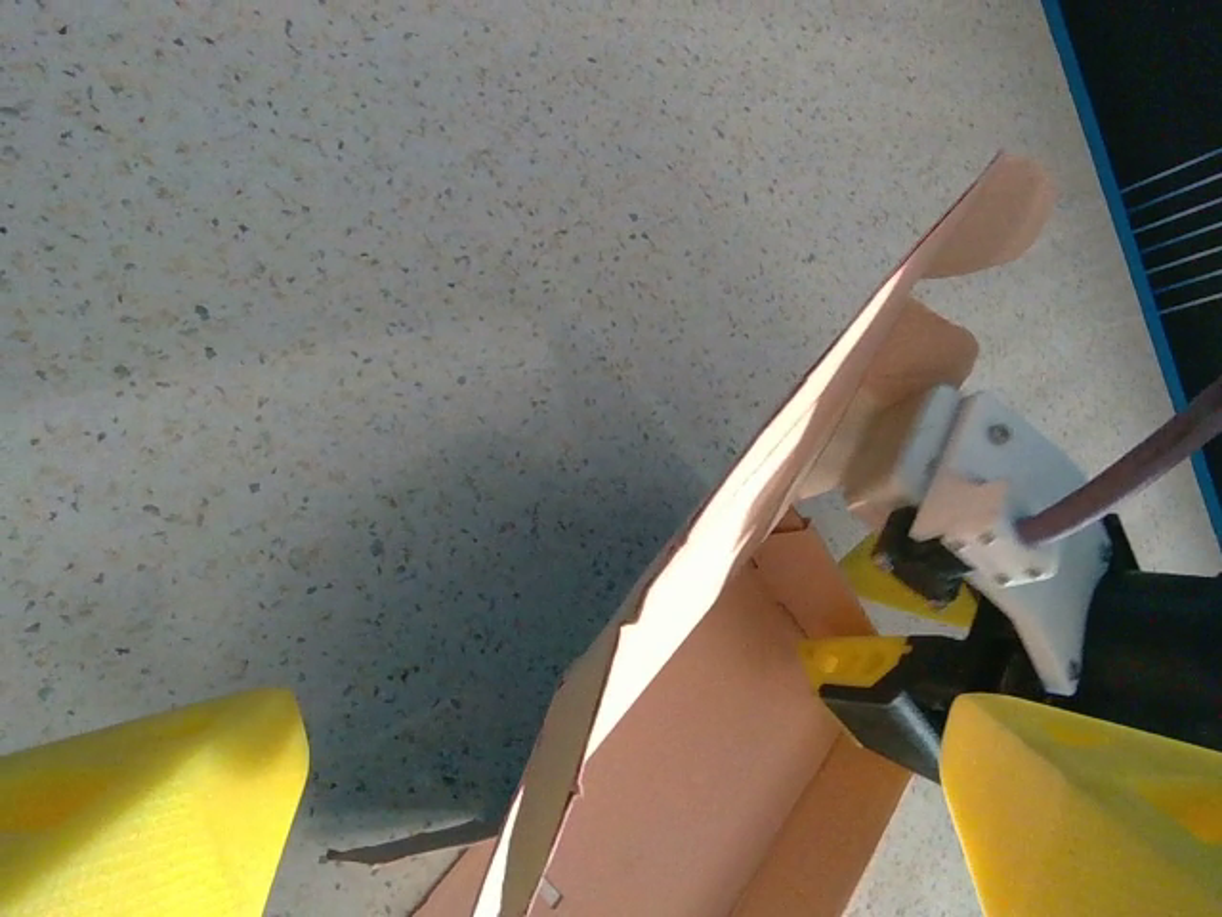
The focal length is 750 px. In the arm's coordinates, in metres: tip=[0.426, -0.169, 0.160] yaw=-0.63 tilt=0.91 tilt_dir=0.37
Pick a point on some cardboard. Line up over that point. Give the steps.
Cardboard: pixel (694, 788)
Going straight down, the gripper lands at: (326, 684)
Error right in the image ≈ 0.131 m
Error up in the image ≈ -0.037 m
Image right, in the arm's axes = (cos(yaw), sin(yaw)) = (cos(-0.63), sin(-0.63)) = (0.808, -0.589)
Image up, in the arm's axes = (-sin(yaw), cos(yaw)) = (0.589, 0.808)
Move = error right · image right + error up · image up = 0.131 · (0.808, -0.589) + (-0.037) · (0.589, 0.808) = (0.084, -0.107) m
Target = tip + move = (0.426, -0.169) + (0.084, -0.107) = (0.510, -0.276) m
Distance to move = √(0.084² + (-0.107)²) = 0.136 m
Already lined up (within 0.02 m)? 0.136 ≥ 0.02, so no
